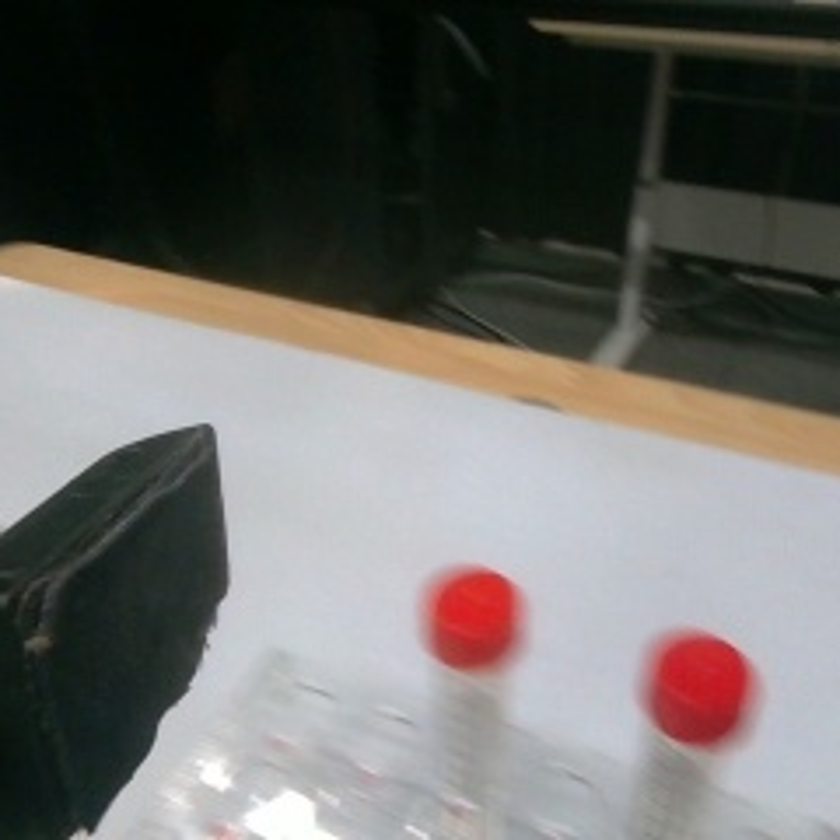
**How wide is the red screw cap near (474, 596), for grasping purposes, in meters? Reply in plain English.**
The real width of the red screw cap near (474, 596) is roughly 0.018 meters.

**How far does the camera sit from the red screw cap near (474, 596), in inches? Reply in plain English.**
In this image, the depth of the red screw cap near (474, 596) is roughly 6.4 inches.

